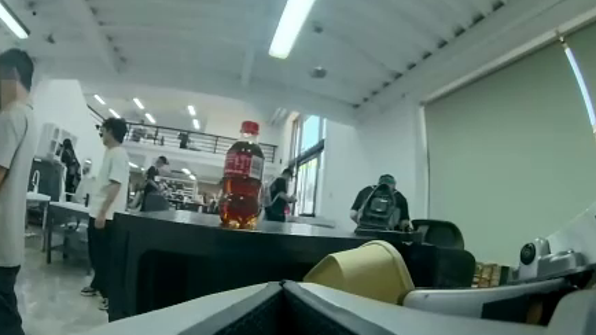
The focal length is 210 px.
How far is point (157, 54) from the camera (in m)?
2.23
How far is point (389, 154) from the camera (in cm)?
251.8
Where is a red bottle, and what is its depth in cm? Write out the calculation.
Location: (245, 158)
Endpoints: (225, 173), (262, 176)
Size in pixels = √((262 - 225)² + (176 - 173)²) = 37 px
Real size ≈ 5.3 cm
Depth = focal length × real size / size in pixels = 210 × 5.3 / 37 = 30.1 cm
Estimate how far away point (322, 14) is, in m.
1.60
